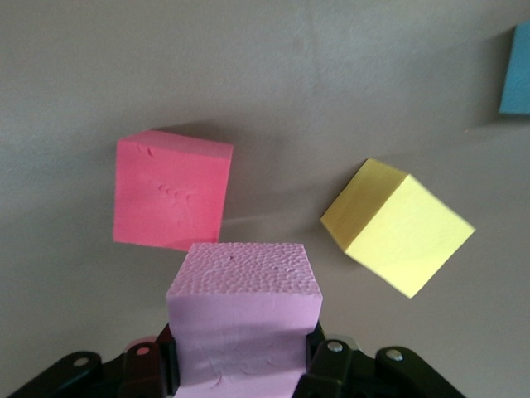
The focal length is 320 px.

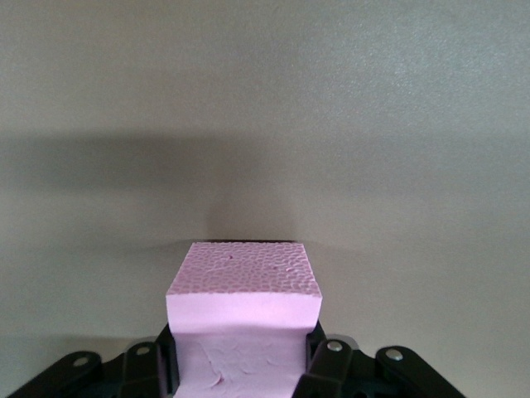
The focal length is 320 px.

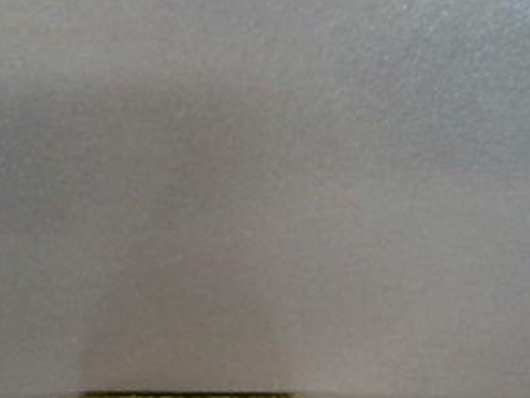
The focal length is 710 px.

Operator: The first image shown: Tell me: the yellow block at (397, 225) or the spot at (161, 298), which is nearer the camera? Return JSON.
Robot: {"value": "yellow block at (397, 225)"}
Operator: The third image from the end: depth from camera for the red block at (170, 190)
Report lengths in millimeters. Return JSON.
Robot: {"value_mm": 182}
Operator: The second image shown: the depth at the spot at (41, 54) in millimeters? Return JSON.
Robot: {"value_mm": 158}
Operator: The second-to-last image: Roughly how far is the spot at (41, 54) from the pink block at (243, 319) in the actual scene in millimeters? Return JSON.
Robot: {"value_mm": 160}
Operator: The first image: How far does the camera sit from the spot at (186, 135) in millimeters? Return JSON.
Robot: {"value_mm": 230}
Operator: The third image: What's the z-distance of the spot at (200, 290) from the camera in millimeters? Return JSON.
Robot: {"value_mm": 173}
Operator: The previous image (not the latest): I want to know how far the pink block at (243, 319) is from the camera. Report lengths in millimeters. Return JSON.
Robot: {"value_mm": 122}
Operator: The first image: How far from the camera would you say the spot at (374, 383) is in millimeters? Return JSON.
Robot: {"value_mm": 101}
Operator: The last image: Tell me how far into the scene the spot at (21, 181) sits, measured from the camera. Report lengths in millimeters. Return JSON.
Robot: {"value_mm": 169}
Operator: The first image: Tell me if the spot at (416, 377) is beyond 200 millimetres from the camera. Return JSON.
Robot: {"value": false}
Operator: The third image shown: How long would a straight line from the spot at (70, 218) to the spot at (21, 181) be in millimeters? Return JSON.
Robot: {"value_mm": 15}
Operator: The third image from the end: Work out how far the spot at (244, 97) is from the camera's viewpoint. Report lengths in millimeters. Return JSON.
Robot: {"value_mm": 224}
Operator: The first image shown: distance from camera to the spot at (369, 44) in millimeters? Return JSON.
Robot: {"value_mm": 219}
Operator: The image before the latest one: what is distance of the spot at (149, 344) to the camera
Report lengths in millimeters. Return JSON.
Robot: {"value_mm": 117}
